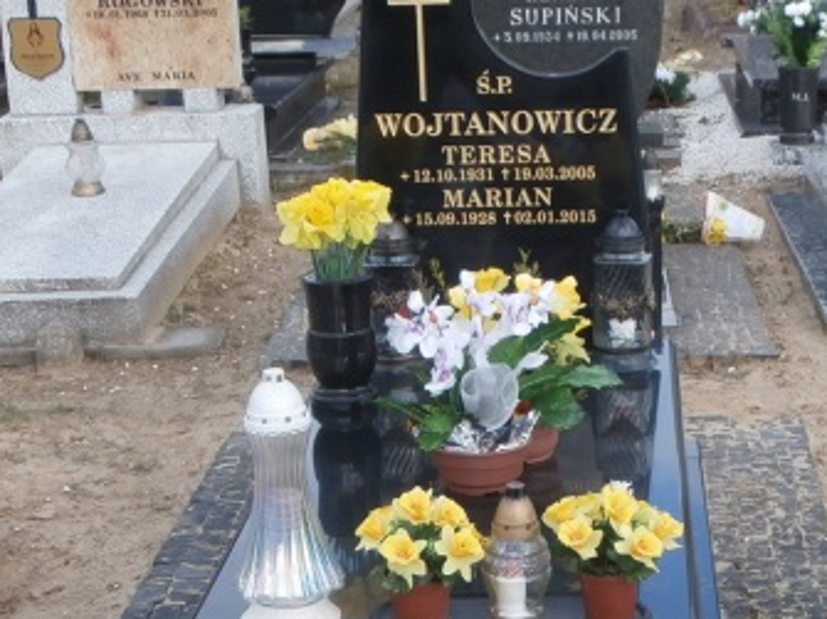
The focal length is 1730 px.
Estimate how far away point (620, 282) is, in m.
4.10
